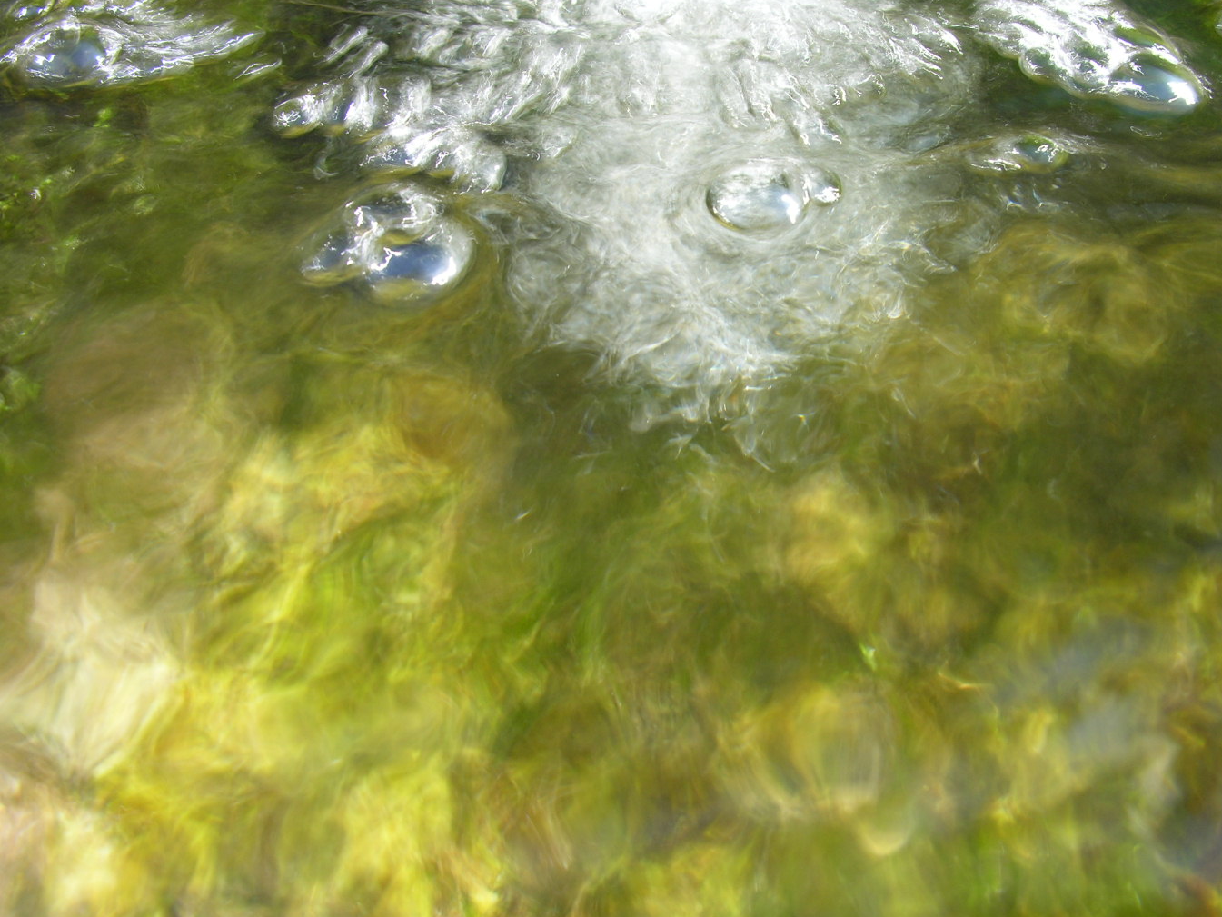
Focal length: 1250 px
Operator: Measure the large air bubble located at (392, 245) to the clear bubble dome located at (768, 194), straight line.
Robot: 5.8 centimeters
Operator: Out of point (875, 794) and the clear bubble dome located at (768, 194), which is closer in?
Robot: point (875, 794)
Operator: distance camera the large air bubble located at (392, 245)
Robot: 18.9 centimeters
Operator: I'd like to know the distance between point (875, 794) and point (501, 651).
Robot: 4.8 centimeters
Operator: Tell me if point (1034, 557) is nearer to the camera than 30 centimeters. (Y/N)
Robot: Y
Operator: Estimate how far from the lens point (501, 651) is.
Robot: 15.2 centimeters
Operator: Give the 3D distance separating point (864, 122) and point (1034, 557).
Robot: 8.7 centimeters
